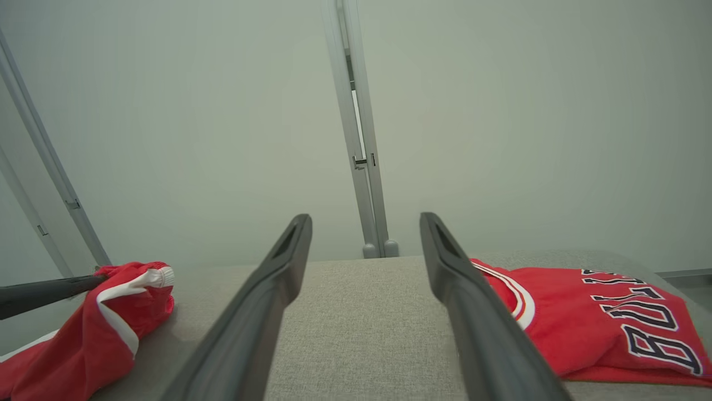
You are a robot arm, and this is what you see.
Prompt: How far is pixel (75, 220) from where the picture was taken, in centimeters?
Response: approx. 78.6 centimeters

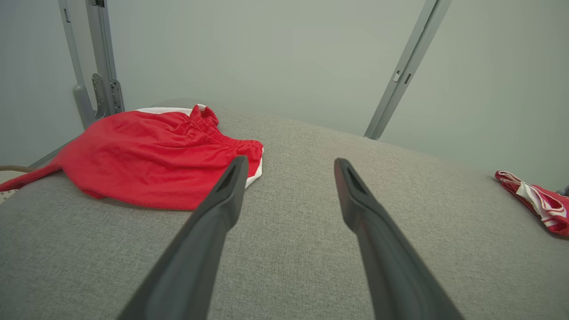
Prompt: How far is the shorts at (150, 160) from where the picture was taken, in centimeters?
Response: approx. 24.3 centimeters

